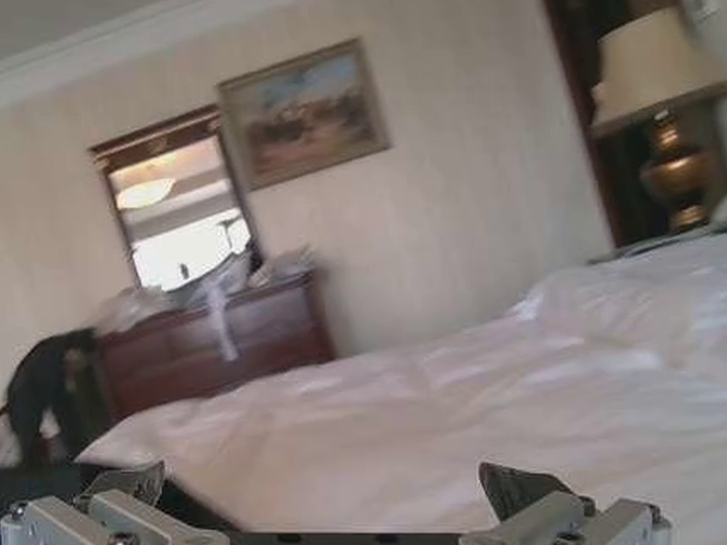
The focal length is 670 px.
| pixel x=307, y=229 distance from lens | 367 cm |
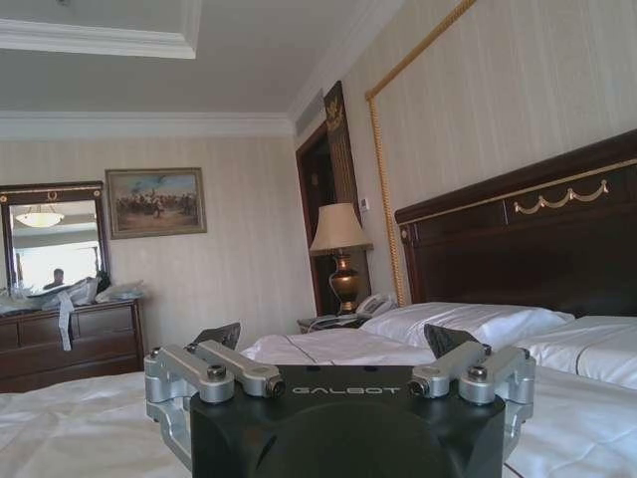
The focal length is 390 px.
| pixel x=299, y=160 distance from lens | 391 cm |
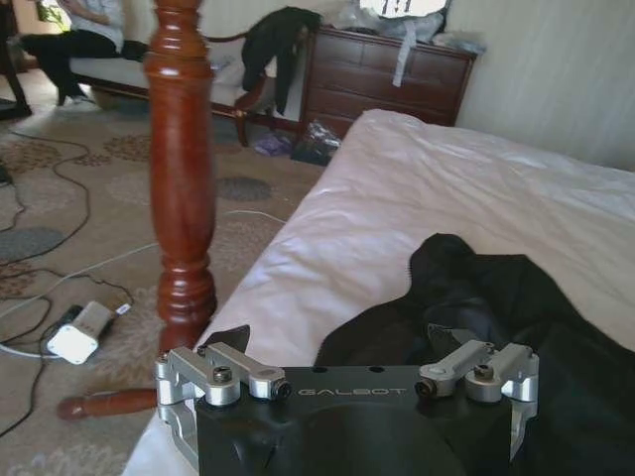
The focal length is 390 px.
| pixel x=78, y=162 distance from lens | 223 cm |
